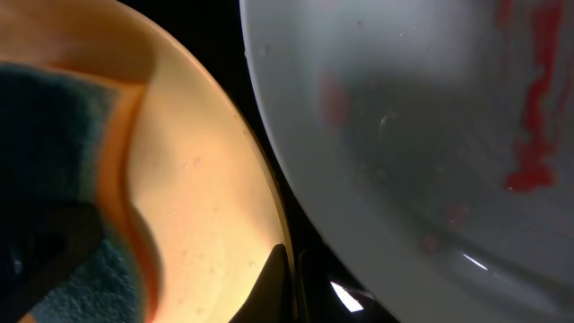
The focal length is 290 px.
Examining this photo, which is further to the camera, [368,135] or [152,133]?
[152,133]

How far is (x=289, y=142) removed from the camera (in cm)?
8.0

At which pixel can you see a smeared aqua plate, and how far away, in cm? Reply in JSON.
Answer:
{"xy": [404, 135], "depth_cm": 7.8}

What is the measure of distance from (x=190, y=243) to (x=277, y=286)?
5.8 centimetres

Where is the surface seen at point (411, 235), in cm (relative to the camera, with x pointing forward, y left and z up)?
(8.1, -3.5, -2.1)

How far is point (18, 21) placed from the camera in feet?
0.357

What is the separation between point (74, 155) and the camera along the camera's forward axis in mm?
100

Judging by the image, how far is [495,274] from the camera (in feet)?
0.254

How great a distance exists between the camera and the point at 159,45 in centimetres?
9.9

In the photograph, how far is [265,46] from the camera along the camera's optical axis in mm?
74

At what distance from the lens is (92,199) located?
10.6cm

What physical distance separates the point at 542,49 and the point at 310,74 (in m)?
0.052

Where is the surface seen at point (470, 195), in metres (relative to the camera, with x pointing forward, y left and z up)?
(0.076, -0.049, -0.009)

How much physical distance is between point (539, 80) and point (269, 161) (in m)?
0.072

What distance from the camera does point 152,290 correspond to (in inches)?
4.72

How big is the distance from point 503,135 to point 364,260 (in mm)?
47

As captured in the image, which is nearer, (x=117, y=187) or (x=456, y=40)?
(x=456, y=40)
